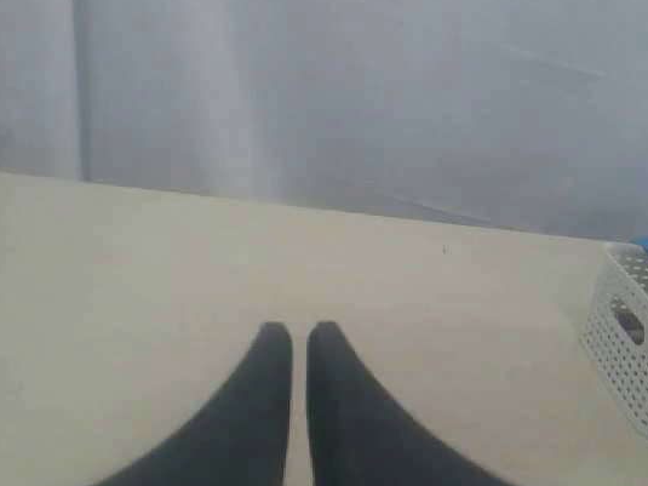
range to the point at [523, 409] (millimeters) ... 471
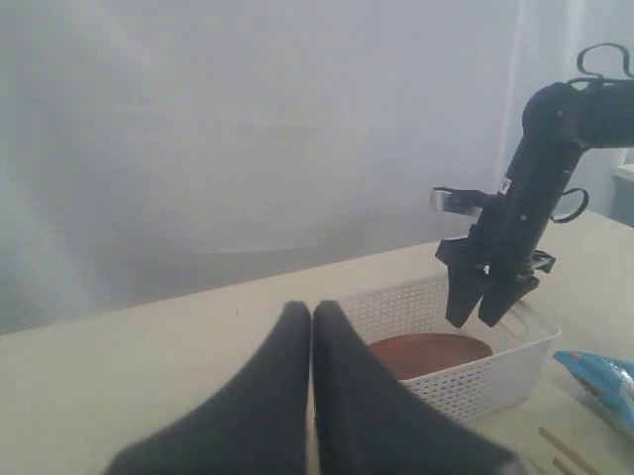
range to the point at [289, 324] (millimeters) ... 106
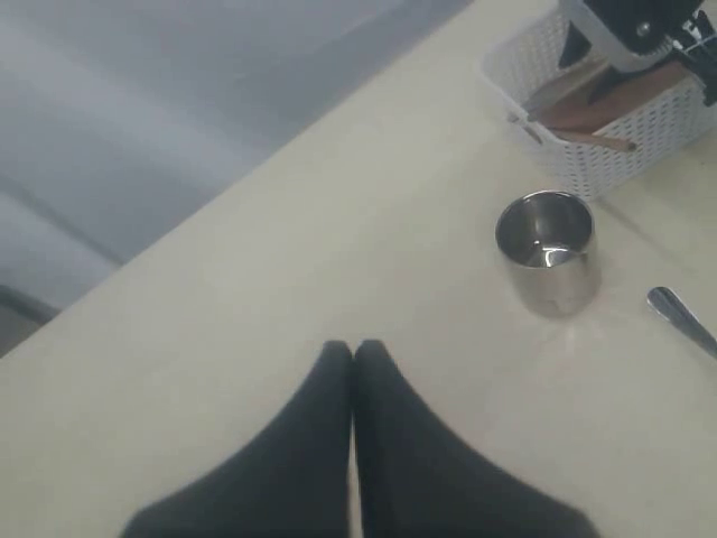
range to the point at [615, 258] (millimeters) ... 419
